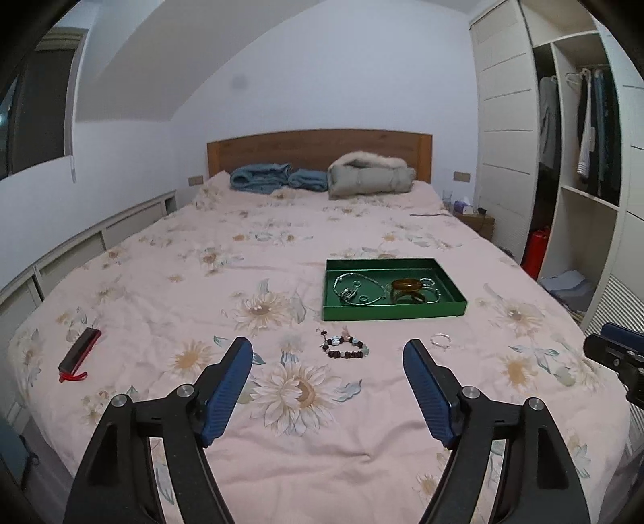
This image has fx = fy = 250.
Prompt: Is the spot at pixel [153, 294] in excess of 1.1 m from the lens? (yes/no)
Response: No.

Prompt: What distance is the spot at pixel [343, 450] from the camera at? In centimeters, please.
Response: I'd say 24.5 cm.

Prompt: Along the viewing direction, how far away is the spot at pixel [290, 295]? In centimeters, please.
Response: Roughly 55.2 cm from the viewpoint.

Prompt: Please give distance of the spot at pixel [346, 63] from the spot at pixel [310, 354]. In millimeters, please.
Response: About 2105 mm.

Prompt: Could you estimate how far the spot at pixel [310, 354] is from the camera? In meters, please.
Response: It's about 0.394 m away.

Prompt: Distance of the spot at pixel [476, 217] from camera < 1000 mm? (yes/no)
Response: No.

